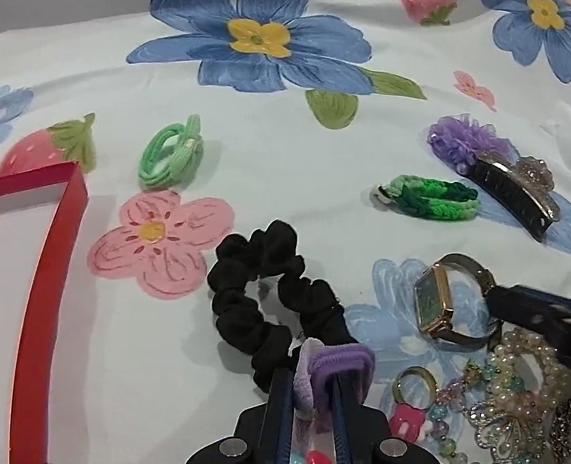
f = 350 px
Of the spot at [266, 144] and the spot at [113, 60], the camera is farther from the spot at [113, 60].
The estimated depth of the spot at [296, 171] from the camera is 236 millimeters.
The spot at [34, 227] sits 188 millimeters from the camera.
